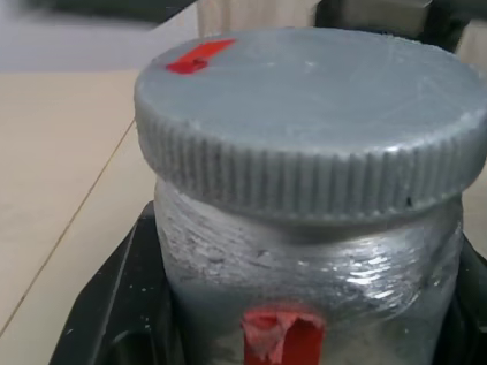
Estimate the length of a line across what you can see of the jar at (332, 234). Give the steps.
True span ≈ 4.1 cm
Endpoints: (160, 237), (460, 233)
Span in the image = √((460 - 160)² + (237 - 233)²) = 300 px
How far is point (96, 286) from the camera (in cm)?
6.6
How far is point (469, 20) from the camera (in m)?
0.095
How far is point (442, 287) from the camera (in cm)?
6.0
